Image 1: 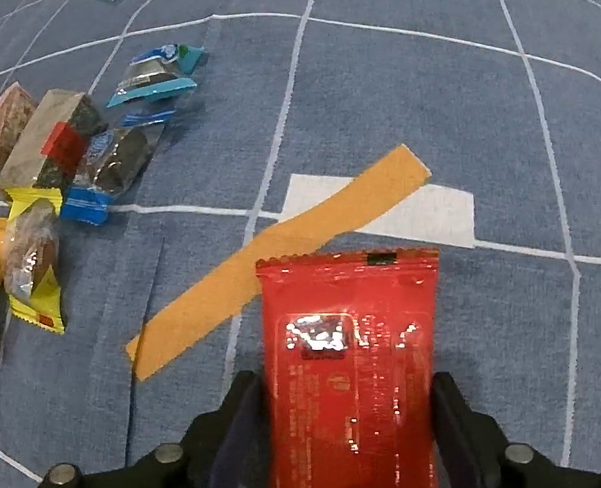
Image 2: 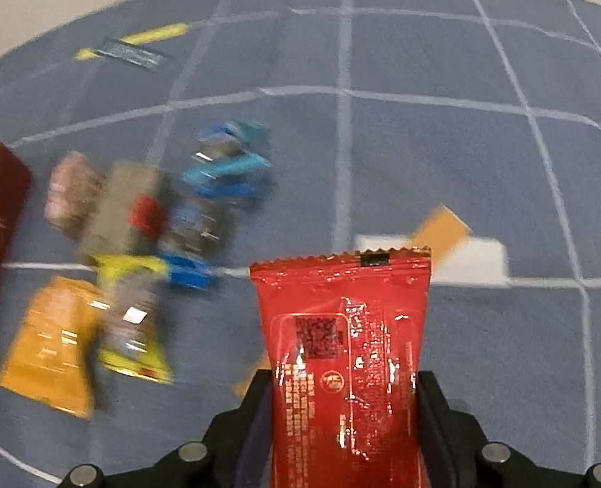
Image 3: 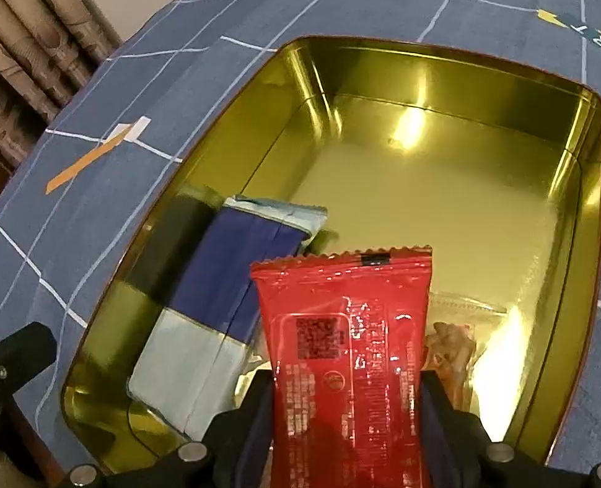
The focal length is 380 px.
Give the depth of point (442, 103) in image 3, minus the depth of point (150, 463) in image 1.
12.6 cm
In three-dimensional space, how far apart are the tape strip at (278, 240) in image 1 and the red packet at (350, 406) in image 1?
about 6.6 cm
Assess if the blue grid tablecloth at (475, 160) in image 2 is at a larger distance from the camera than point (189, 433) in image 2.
yes
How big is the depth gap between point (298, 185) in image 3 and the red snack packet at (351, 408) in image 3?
about 10.3 cm
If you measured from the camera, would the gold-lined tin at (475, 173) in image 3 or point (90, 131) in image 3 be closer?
the gold-lined tin at (475, 173) in image 3
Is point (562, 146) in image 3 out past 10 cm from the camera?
yes
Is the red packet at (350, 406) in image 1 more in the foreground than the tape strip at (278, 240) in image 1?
yes
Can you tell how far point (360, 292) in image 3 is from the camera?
about 12.1 cm
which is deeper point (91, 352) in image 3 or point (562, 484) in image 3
point (91, 352) in image 3
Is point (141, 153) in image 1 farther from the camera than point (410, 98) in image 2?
no
